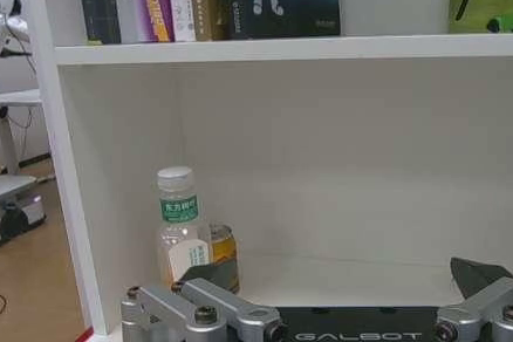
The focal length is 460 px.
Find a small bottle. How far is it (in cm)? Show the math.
Pixel: (184, 247)
Edges: (161, 226), (206, 223)
Apparent span = √((206 - 161)² + (226 - 223)²) = 45 px
Actual span ≈ 5.1 cm
Depth = focal length × actual span / apparent span = 460 × 5.1 / 45 = 52.1 cm
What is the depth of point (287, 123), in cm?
68.9
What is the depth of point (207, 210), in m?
0.760
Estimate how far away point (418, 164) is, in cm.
66.1
